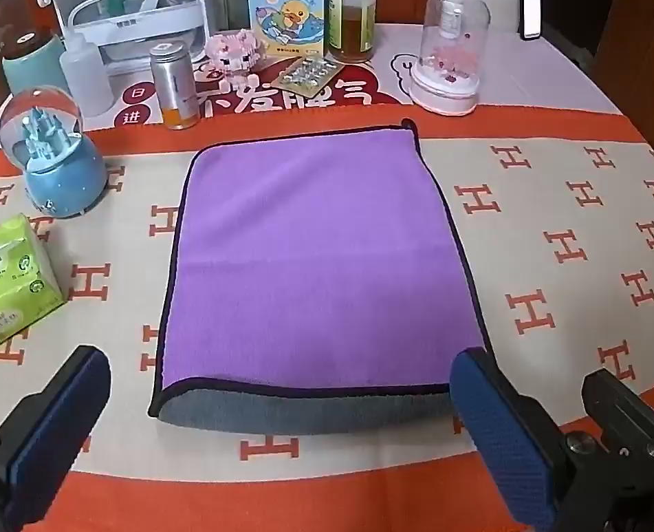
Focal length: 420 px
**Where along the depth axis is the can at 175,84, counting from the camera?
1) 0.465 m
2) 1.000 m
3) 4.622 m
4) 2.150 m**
1)

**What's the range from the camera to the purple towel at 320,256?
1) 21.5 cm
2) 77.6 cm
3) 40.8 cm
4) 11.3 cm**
3)

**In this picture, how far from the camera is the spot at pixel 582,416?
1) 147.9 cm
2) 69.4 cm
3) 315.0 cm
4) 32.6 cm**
4)

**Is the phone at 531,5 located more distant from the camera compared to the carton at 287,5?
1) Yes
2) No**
1)

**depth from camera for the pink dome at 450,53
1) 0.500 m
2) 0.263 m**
1)

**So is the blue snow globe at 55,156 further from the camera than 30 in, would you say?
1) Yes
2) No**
2)

